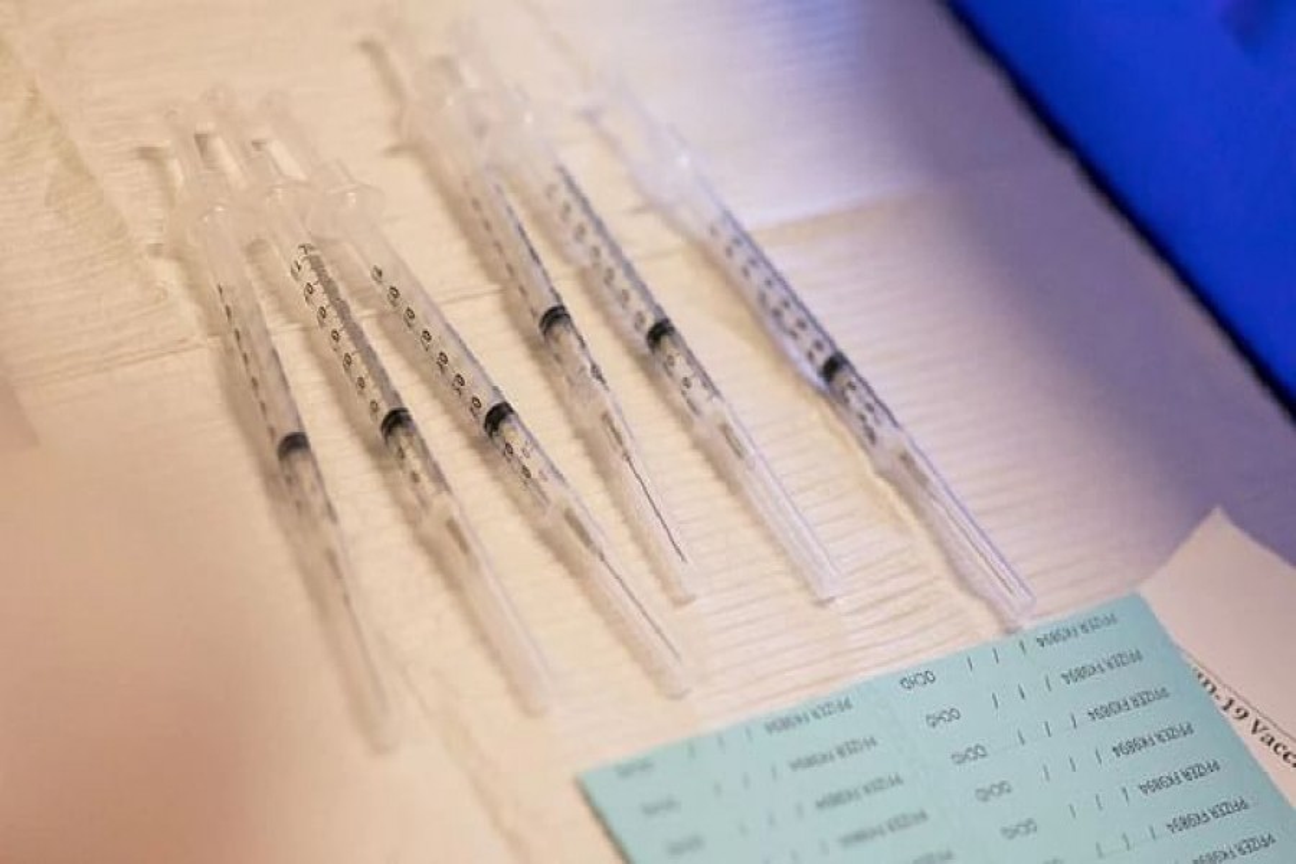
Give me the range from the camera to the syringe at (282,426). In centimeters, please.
45.6 cm
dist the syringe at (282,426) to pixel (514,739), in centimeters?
7.5 cm
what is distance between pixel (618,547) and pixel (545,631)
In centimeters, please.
2.3 cm
